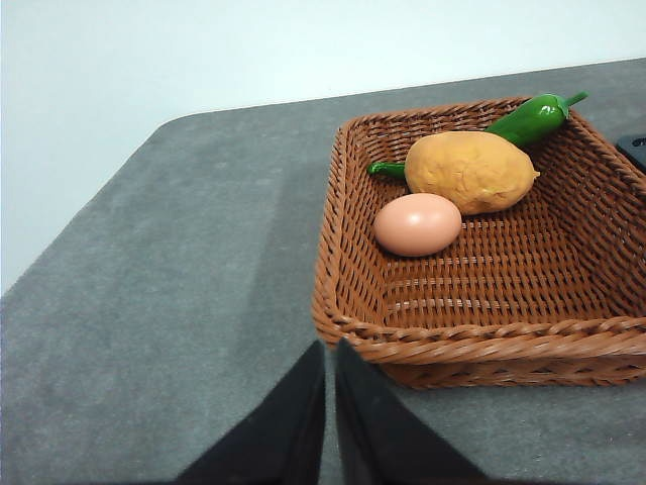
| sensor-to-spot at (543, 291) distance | 284 mm. |
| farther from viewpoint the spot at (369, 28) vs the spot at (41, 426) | The spot at (369, 28). |
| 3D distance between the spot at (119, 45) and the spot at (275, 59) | 227 mm. |
